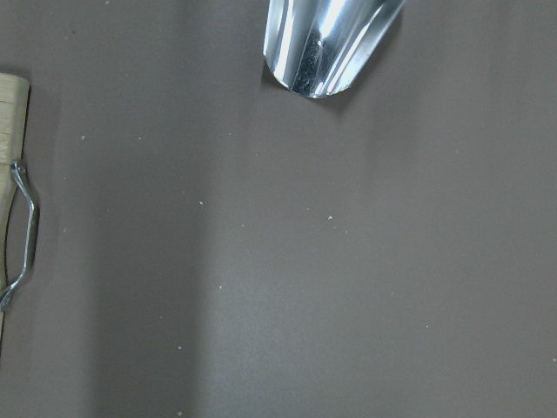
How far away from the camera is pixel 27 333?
0.324 m

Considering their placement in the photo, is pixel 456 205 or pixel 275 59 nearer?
pixel 275 59

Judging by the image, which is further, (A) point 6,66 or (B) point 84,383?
(B) point 84,383

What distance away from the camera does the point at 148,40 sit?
12.11 inches

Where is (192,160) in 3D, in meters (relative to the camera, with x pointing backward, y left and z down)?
(-0.316, 0.068, -0.037)

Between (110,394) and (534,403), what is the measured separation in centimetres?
35.9

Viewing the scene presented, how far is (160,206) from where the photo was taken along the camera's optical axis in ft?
1.046

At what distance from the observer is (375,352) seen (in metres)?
0.334

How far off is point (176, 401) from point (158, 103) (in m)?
0.242

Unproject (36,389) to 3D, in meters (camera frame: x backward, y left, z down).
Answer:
(-0.328, 0.199, 0.149)

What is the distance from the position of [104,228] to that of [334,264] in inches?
7.31

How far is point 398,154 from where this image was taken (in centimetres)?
32.1

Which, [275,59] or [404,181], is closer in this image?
[275,59]

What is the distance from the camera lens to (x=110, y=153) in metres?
0.314

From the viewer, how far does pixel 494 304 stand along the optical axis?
13.15 inches

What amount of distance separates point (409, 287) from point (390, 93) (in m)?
0.157

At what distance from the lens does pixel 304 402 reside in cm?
33.6

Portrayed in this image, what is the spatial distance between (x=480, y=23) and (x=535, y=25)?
0.044 metres

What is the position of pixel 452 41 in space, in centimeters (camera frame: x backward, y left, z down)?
(-31.4, -13.6, -13.0)

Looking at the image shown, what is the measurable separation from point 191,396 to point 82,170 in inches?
8.02

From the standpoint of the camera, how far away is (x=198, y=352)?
1.082ft
